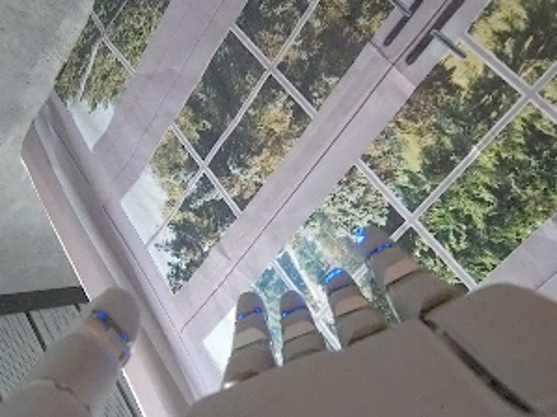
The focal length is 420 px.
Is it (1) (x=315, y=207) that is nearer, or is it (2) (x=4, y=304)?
(1) (x=315, y=207)

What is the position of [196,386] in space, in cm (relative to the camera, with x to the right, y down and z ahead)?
(-14.5, 29.2, 71.9)

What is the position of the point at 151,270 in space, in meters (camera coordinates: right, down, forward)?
(-0.243, 0.114, 0.805)

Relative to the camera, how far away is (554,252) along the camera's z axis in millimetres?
482

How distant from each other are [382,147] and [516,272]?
0.761 feet

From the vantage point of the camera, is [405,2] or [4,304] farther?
[4,304]

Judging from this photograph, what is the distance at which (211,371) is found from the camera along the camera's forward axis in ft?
2.32

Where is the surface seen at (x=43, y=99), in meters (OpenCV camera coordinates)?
(-0.582, -0.242, 1.089)

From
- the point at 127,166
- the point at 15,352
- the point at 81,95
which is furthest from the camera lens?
the point at 15,352

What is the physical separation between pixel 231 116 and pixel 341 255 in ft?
0.99

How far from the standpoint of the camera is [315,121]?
25.94 inches

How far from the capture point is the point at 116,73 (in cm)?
91.2

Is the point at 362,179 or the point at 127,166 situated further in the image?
the point at 127,166

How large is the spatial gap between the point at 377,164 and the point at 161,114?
1.462ft

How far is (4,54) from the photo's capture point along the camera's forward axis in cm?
97.4

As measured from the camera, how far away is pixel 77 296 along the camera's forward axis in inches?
67.65

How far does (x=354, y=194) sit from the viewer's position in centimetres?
61.3

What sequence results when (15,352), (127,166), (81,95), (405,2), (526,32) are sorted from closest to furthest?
1. (526,32)
2. (405,2)
3. (127,166)
4. (81,95)
5. (15,352)

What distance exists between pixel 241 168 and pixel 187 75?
0.21m

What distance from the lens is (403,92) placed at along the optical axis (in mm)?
593

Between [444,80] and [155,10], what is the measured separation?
0.58 metres

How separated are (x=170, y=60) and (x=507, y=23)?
1.878 feet

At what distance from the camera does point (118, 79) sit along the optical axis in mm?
908
